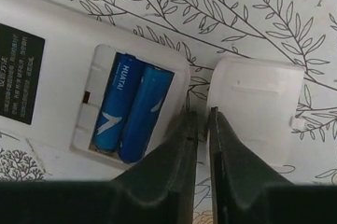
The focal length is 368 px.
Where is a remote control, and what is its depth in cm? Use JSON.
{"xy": [10, 65], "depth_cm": 13.0}
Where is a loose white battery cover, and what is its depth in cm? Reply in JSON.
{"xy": [255, 96], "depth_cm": 14.8}
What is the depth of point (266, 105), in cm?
14.9
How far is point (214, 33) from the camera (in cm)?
13.9
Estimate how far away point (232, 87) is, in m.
0.147
